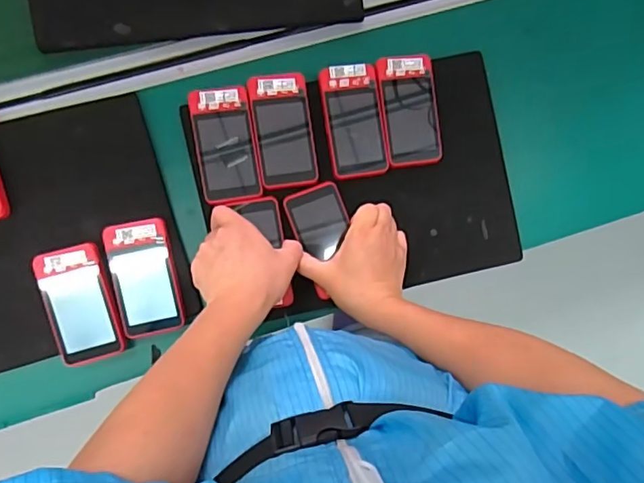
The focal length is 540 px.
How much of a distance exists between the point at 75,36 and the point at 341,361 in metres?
0.449

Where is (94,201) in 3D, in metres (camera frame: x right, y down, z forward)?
(-0.242, -0.043, 0.591)

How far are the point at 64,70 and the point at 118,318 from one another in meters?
0.274

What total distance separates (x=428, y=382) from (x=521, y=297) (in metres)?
2.067

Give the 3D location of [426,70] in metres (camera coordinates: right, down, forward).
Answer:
(0.117, -0.190, 0.592)

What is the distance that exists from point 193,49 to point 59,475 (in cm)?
46.6

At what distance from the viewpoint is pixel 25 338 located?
584 mm

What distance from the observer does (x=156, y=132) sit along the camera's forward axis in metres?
0.602

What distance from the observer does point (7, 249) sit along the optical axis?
1.914ft

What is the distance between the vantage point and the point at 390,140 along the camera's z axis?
594 millimetres

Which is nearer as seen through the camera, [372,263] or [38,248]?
[372,263]

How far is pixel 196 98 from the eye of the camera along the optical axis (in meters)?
0.575

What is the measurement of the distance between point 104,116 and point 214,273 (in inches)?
8.89

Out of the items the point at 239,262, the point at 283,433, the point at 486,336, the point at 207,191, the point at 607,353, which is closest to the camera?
the point at 283,433

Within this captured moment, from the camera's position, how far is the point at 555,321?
7.435 feet

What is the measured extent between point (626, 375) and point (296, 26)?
2.272m

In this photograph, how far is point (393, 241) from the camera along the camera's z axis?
558 millimetres

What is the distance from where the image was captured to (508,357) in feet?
1.347

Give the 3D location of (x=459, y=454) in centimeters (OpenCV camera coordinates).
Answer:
(6.0, 9.3, 22.8)

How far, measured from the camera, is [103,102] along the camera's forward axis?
0.590m

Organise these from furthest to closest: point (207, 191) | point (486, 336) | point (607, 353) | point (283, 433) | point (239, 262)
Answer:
point (607, 353) > point (207, 191) > point (239, 262) > point (486, 336) > point (283, 433)

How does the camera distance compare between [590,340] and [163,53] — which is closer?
[163,53]
